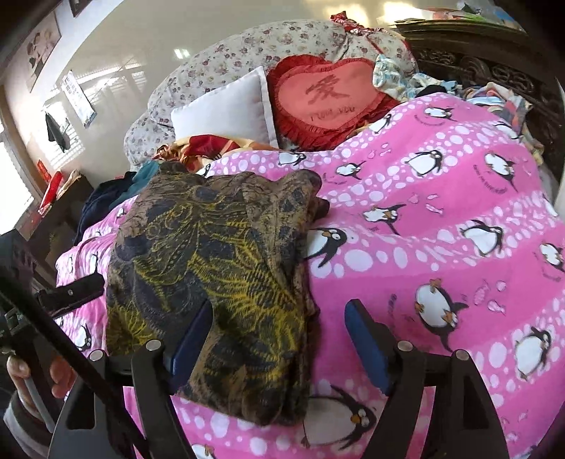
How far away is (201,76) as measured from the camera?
0.60 metres

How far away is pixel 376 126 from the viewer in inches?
12.34

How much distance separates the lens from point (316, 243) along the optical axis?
0.495 ft

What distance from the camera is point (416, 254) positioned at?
0.14 metres

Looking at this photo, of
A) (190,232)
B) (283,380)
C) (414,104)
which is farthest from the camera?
(414,104)

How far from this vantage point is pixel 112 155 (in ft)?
3.69

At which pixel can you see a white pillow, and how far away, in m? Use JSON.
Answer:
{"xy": [225, 109], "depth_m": 0.576}

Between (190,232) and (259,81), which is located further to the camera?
(259,81)

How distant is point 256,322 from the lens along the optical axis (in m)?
0.12

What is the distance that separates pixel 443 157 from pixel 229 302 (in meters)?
0.29

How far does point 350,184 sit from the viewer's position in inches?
11.59

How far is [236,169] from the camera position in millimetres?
371

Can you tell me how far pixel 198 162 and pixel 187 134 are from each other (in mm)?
179

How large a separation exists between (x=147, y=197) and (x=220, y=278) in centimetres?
15.0

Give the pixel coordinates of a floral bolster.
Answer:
(247,53)

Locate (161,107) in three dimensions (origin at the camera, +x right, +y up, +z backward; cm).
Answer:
(-49.4, 57.5, -68.4)

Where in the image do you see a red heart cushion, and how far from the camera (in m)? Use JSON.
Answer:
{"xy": [328, 95], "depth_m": 0.483}

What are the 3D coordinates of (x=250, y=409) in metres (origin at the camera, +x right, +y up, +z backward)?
(-0.016, -0.097, -0.098)

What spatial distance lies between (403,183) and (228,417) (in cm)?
29.9
